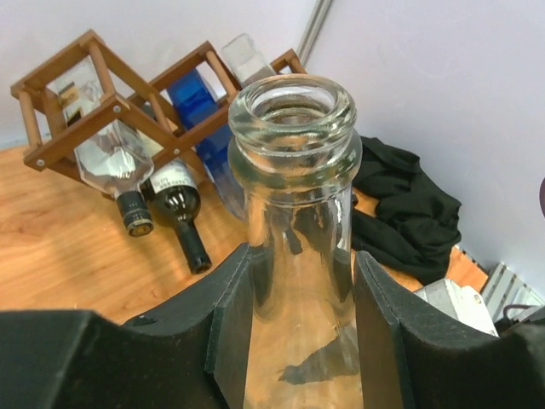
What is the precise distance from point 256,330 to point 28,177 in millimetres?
585

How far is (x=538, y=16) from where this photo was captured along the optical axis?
615 mm

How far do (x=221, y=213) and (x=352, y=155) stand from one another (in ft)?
1.876

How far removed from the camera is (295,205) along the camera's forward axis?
11.0 centimetres

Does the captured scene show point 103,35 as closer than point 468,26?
Yes

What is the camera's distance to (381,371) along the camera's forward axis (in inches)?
3.06

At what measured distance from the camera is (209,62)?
0.528 metres

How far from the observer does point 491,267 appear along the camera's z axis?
84.7 cm

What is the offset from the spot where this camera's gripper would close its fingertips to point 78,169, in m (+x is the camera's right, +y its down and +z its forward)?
(-0.237, -0.061, 0.300)

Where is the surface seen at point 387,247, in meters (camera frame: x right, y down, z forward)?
(0.224, 0.084, 0.700)

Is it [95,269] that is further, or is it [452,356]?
[95,269]

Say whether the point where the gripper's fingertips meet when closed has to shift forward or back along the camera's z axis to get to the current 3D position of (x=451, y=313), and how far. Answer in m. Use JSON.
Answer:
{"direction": "forward", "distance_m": 0.021}

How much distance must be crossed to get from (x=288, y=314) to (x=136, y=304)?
1.442ft

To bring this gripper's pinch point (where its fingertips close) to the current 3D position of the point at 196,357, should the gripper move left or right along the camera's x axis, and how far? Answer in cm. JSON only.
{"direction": "left", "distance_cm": 2.7}

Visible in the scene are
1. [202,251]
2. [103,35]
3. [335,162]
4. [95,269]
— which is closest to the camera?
[335,162]

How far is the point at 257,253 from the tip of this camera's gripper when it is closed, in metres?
0.029

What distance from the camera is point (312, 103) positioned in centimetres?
11.4

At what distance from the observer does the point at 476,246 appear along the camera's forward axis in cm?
85.9

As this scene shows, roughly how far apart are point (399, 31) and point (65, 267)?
78.6 centimetres

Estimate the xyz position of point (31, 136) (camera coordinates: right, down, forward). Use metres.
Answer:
(-0.266, -0.075, 0.433)

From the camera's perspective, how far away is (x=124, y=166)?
17.82 inches

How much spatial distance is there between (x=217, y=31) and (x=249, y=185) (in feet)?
2.448

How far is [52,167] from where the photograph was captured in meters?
0.443

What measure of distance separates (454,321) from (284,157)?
0.191ft

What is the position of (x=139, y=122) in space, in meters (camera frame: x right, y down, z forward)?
(-0.155, -0.096, 0.448)

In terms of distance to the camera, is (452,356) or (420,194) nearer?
(452,356)

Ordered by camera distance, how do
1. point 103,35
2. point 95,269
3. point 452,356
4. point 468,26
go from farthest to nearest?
point 468,26
point 103,35
point 95,269
point 452,356
